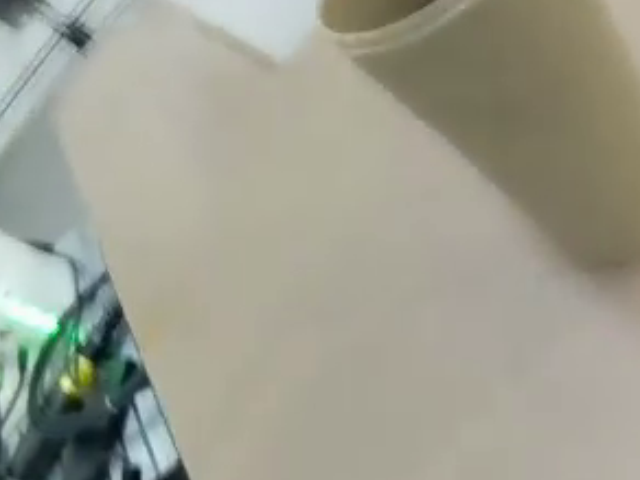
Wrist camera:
Question: Estimate the camera's range to the spot at pixel 612,101.
[1] 253 millimeters
[2] 482 millimeters
Answer: [1] 253 millimeters

Question: Estimate the camera's range to the spot at pixel 307,110.
[1] 546 millimeters
[2] 946 millimeters
[3] 1639 millimeters
[4] 315 millimeters
Answer: [1] 546 millimeters

Question: Estimate the camera's range to the spot at pixel 213,198.
[1] 569 millimeters
[2] 1320 millimeters
[3] 867 millimeters
Answer: [1] 569 millimeters

Question: Estimate the camera's range to the spot at pixel 555,386.
[1] 668 millimeters
[2] 455 millimeters
[3] 309 millimeters
Answer: [3] 309 millimeters

Question: Estimate the camera's range to the spot at pixel 152,108.
[1] 1275 millimeters
[2] 2212 millimeters
[3] 734 millimeters
Answer: [3] 734 millimeters

Question: Estimate the camera's range to the spot at pixel 5,69.
[1] 3733 millimeters
[2] 2501 millimeters
Answer: [1] 3733 millimeters

